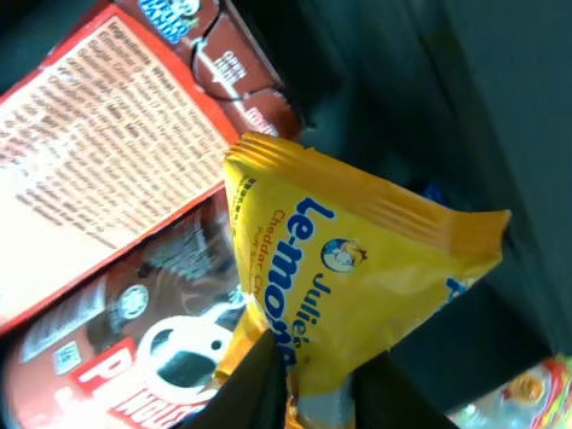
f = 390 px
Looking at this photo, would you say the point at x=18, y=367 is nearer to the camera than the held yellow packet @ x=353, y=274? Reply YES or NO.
NO.

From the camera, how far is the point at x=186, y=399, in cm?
Approximately 13.6 cm.

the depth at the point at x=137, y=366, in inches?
Approximately 5.1 in.

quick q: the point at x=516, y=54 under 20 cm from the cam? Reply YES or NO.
YES.

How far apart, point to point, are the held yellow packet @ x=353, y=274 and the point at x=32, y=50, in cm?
Approximately 9.2 cm.

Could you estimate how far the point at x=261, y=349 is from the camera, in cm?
Approximately 8.0 cm.

